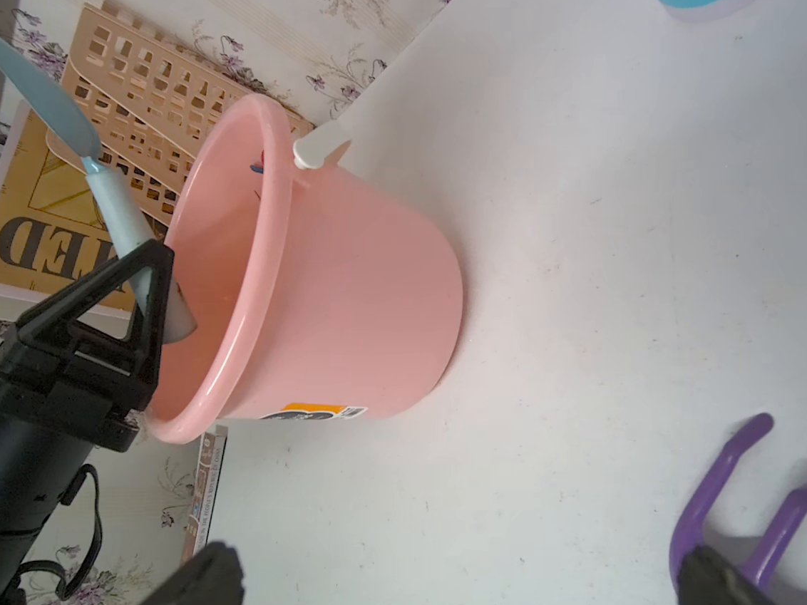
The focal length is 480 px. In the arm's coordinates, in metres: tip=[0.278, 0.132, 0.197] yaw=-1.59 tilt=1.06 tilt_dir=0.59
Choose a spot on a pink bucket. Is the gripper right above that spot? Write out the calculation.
Pink bucket: at (316, 273)
Going straight down, the gripper lands at: (746, 519)
Error right in the image: about -0.161 m
Error up in the image: about 0.119 m
Image right, in the arm's axes = (cos(yaw), sin(yaw)) = (cos(-1.59), sin(-1.59)) = (-0.019, -1.000)
Image up, in the arm's axes = (-sin(yaw), cos(yaw)) = (1.000, -0.019)
Move = error right * image right + error up * image up = -0.161 * (-0.019, -1.000) + 0.119 * (1.000, -0.019) = (0.122, 0.159) m
Goal = tip + move = (0.278, 0.132) + (0.122, 0.159) = (0.400, 0.291) m
Distance to move = sqrt(0.122^2 + 0.159^2) = 0.200 m
Lined up (within 0.02 m)? 0.200 >= 0.02, so no
